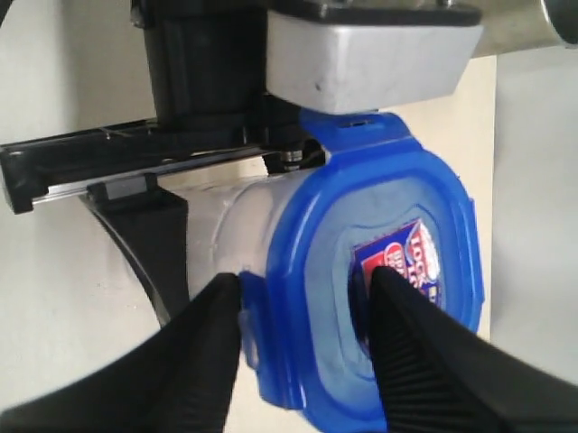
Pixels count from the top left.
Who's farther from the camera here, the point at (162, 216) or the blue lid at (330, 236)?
the point at (162, 216)
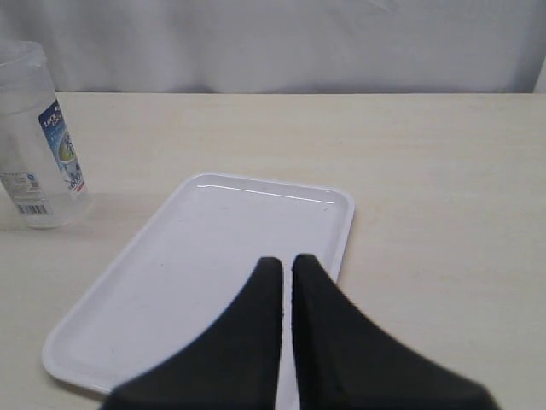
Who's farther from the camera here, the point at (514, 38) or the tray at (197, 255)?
the point at (514, 38)
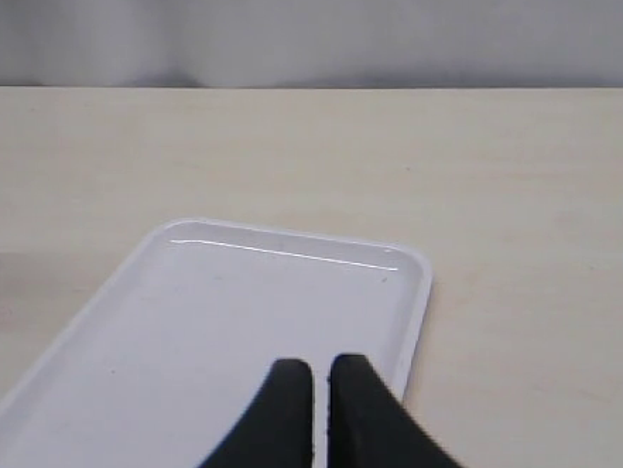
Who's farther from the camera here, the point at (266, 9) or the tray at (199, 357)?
the point at (266, 9)
